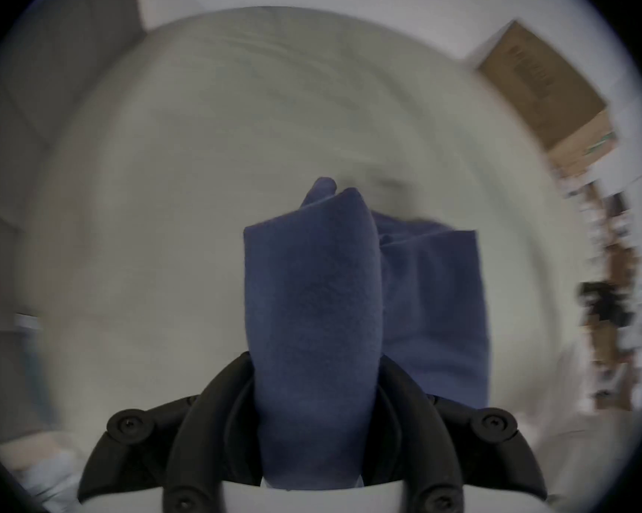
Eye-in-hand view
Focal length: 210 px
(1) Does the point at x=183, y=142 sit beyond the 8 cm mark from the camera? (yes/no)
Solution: Yes.
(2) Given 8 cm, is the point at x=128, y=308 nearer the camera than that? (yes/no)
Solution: No.
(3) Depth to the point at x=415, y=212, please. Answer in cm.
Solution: The camera is 20 cm from the point at x=415, y=212.
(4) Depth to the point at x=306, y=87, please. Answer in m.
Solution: I'd estimate 0.23 m.
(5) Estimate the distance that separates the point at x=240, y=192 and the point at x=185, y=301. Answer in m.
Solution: Around 0.10 m.
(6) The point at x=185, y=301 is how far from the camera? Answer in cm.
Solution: It's 14 cm away.
